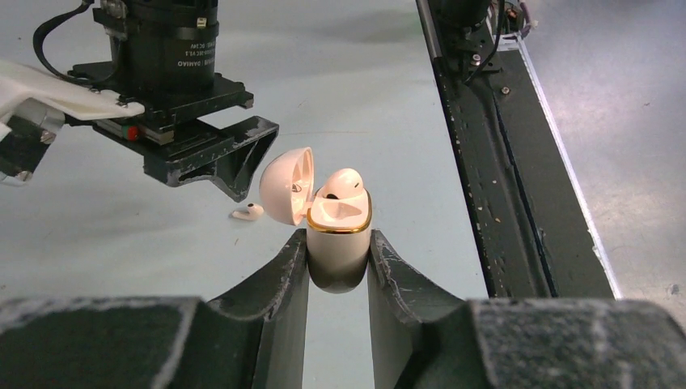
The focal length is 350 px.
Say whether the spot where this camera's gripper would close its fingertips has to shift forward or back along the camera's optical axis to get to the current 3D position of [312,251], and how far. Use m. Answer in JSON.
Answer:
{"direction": "back", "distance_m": 0.029}

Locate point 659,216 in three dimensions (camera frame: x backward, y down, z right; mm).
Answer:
(-377, 24, 344)

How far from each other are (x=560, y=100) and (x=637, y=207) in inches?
6.06

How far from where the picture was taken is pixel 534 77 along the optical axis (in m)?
0.451

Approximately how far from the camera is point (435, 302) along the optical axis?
77 mm

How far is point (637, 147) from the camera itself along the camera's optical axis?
413 mm

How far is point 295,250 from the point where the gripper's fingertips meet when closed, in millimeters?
32

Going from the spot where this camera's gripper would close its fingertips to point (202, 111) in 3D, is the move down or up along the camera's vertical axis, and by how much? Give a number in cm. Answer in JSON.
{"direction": "up", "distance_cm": 6.9}

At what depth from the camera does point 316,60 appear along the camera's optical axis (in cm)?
44.8

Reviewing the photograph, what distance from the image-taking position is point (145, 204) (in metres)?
0.358

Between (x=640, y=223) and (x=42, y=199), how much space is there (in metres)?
0.631

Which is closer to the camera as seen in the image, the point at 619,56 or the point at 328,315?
the point at 328,315

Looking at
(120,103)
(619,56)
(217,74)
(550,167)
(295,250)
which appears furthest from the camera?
(619,56)

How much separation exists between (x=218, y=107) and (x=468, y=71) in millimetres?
339

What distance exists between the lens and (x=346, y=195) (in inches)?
5.10

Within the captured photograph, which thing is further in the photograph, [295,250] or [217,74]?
[217,74]

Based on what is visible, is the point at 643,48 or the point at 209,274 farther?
the point at 643,48

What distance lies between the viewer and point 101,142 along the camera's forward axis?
0.384 meters

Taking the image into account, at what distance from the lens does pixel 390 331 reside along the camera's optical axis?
0.242 ft

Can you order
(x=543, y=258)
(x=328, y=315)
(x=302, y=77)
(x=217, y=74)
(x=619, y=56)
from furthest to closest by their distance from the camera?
(x=619, y=56)
(x=302, y=77)
(x=543, y=258)
(x=328, y=315)
(x=217, y=74)

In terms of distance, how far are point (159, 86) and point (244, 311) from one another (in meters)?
0.175

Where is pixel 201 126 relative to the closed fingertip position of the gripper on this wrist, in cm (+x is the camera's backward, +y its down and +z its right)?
(-6.7, -6.2, -8.8)

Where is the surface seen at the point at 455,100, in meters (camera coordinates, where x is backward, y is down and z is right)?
(-0.429, -0.116, 0.135)

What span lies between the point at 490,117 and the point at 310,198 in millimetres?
358

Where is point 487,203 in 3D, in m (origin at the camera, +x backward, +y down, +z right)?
(-0.374, 0.010, 0.153)

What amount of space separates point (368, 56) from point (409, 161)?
16.3 cm

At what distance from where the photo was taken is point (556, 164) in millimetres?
396
